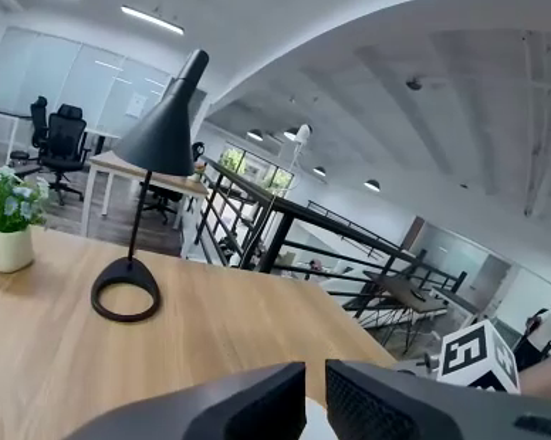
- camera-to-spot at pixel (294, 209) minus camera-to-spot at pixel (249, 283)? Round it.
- 0.6 m
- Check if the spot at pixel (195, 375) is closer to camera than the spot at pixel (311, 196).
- yes
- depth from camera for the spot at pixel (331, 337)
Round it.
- 0.5 m
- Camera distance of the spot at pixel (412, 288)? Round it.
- 1.8 m
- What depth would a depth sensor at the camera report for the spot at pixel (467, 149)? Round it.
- 2.8 m
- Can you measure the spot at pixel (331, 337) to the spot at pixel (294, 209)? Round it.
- 0.8 m
